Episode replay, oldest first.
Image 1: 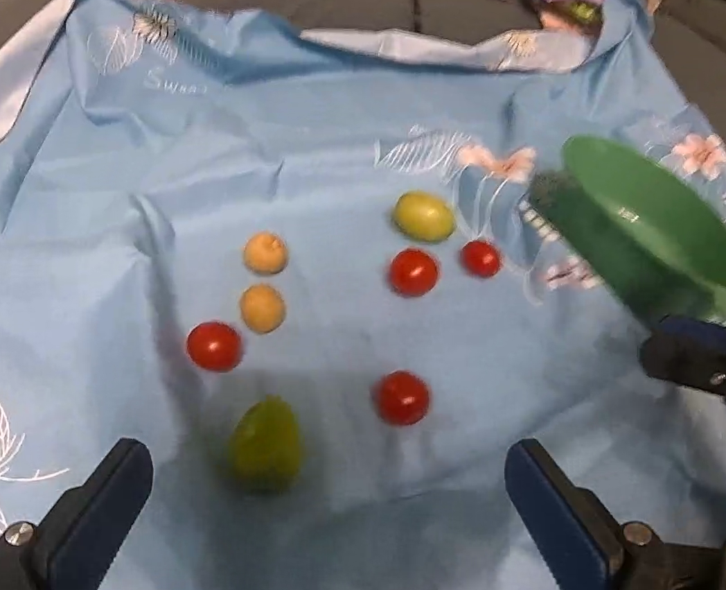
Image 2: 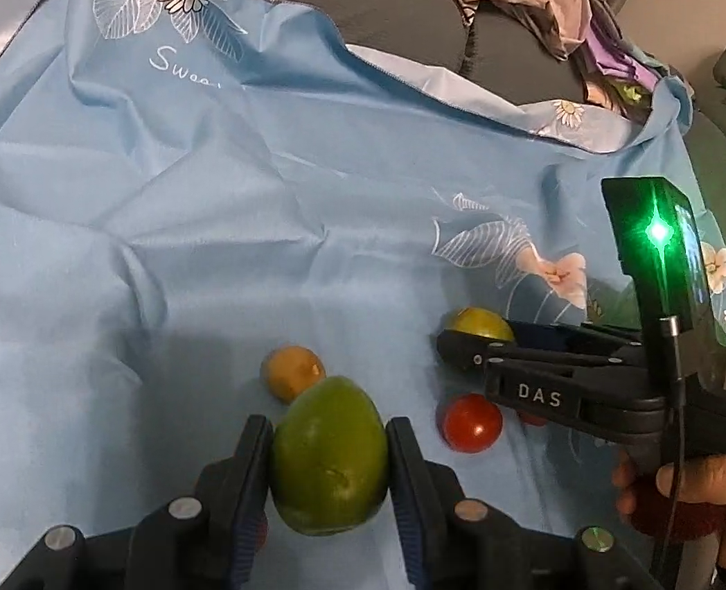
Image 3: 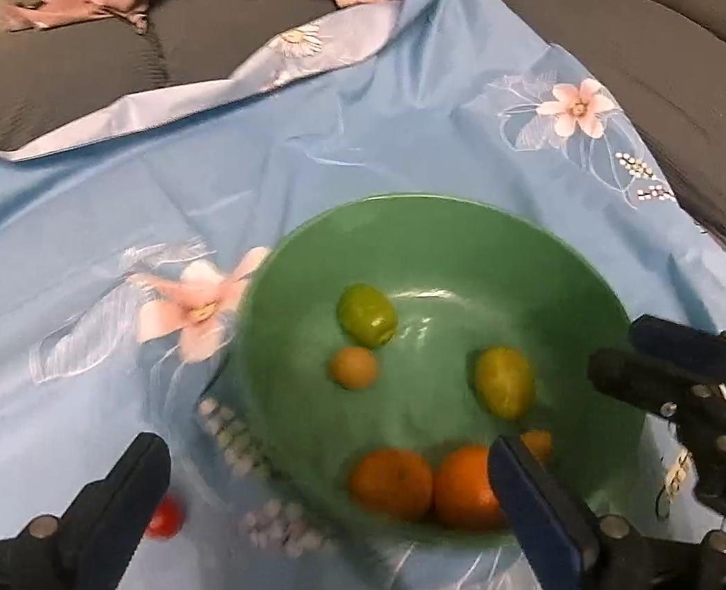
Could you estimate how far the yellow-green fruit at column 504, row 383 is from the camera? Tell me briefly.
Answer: Depth: 0.228m.
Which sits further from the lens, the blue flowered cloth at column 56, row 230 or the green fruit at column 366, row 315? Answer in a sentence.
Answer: The blue flowered cloth is further.
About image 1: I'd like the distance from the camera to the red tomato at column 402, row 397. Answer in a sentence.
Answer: I'd say 0.203m.
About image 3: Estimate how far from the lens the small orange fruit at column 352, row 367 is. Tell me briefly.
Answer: Depth: 0.245m.
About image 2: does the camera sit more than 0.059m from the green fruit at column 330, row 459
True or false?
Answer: True.
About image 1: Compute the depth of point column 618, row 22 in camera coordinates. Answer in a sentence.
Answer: It's about 0.575m away.
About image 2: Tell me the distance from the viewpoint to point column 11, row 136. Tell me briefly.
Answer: 0.221m from the camera.
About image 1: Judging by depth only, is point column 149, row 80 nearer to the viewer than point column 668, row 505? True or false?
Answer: False.
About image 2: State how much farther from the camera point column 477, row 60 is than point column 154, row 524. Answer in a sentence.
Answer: Depth difference is 0.478m.
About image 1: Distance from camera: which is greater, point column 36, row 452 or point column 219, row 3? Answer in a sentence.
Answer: I'd go with point column 219, row 3.
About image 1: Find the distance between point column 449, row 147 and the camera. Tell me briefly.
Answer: Looks like 0.371m.
